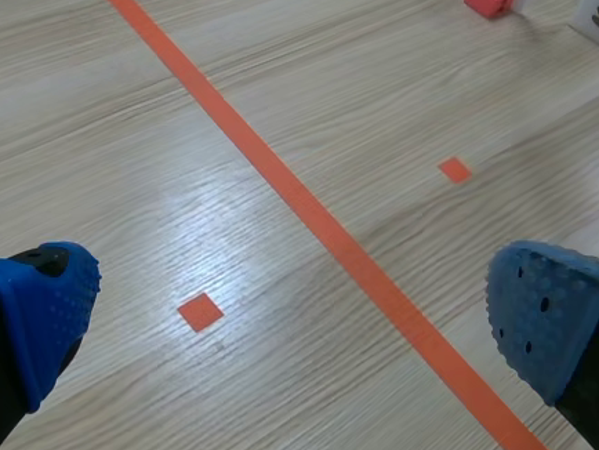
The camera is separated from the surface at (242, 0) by 0.48 m.
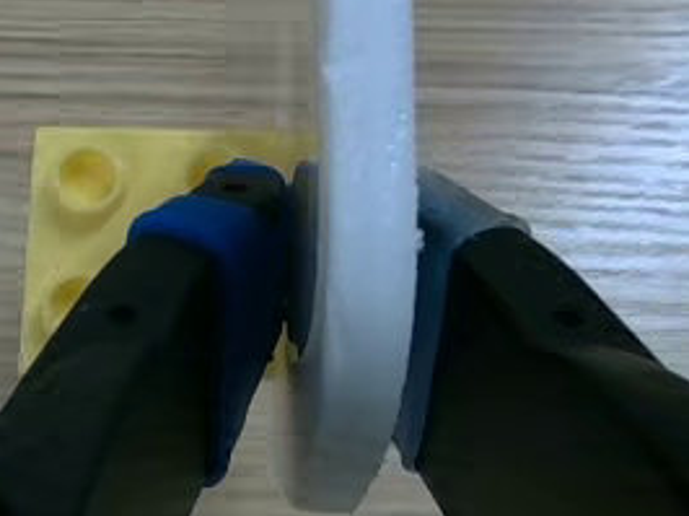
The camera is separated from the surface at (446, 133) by 0.19 m.
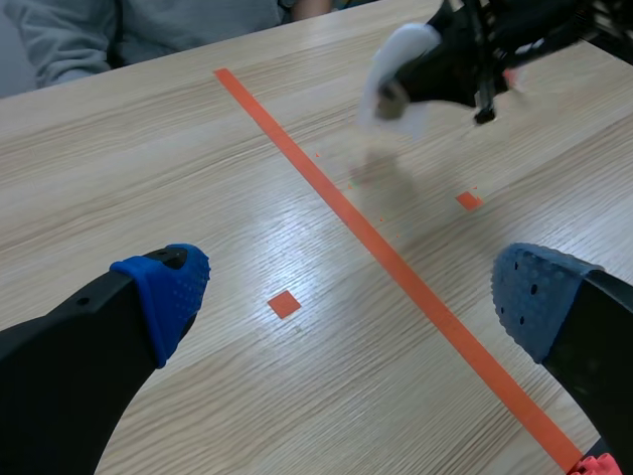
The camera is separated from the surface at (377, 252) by 0.35 m.
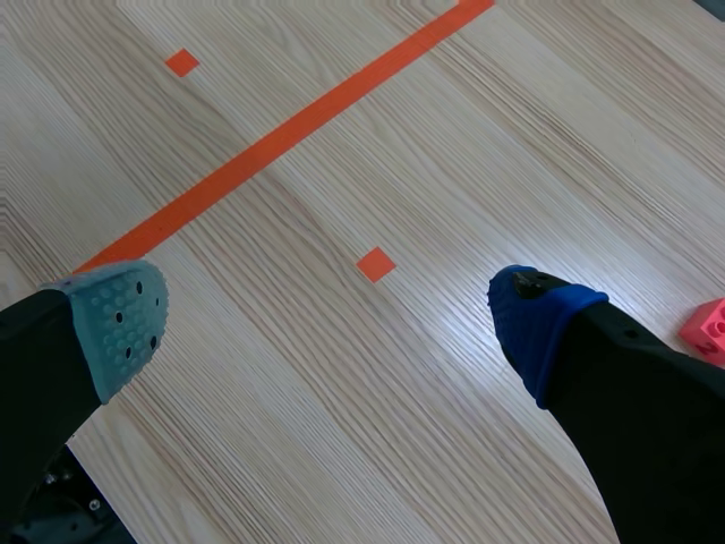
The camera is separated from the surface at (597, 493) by 0.26 m.
